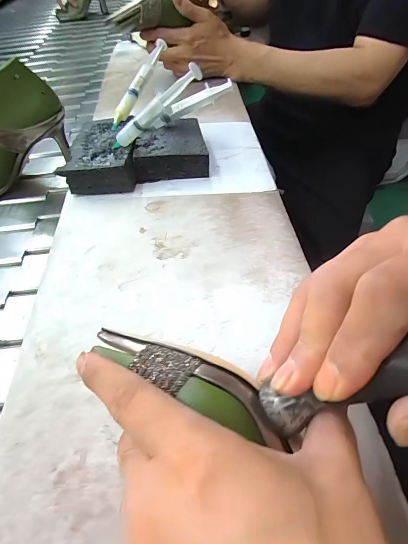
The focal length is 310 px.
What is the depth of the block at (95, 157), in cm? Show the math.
Opposite edges: (55, 171), (134, 171)
Actual size ≈ 10.0 cm
Size in pixels = 134 - 55 = 79 px
Distance from the camera = focal length · actual size / size in pixels = 310 · 10.0 / 79 = 39.2 cm
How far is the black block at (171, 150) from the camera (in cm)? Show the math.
Opposite edges: (133, 150), (208, 150)
Actual size ≈ 9.5 cm
Size in pixels = 208 - 133 = 75 px
Distance from the camera = focal length · actual size / size in pixels = 310 · 9.5 / 75 = 39.3 cm
